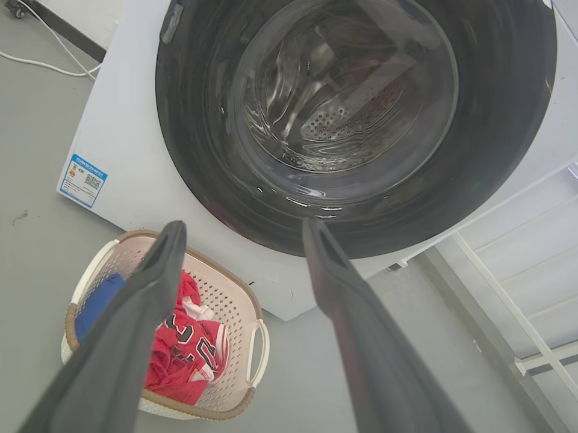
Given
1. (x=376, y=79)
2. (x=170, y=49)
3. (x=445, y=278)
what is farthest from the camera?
(x=445, y=278)

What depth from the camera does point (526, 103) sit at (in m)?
0.363

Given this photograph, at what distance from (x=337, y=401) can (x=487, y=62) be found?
2.531 feet

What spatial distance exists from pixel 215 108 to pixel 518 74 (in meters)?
0.370

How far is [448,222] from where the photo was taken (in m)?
0.474

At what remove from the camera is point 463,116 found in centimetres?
39.7

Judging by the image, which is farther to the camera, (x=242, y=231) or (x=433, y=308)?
(x=433, y=308)

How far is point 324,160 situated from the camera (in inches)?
20.46

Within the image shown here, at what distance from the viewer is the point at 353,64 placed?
0.413 meters

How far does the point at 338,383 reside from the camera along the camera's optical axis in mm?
790

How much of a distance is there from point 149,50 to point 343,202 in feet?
1.230

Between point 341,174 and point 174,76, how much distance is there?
314 mm

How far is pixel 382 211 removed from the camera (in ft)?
1.616

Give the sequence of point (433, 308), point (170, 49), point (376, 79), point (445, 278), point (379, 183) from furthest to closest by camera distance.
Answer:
point (445, 278) > point (433, 308) > point (379, 183) > point (376, 79) > point (170, 49)

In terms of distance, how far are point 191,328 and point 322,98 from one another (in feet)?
1.432

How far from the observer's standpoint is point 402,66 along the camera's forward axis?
1.308 ft

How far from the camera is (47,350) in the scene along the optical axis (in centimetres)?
41.6

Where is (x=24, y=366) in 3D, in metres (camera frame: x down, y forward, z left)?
(0.223, 0.386, 0.388)

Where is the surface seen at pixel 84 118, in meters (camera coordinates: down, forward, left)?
(-0.158, 0.435, 0.329)

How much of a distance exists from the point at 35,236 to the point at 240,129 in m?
0.431

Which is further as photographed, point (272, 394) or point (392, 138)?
point (272, 394)

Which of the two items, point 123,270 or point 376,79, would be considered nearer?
point 376,79

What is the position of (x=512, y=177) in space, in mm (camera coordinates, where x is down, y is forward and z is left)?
(-60, 468, -336)
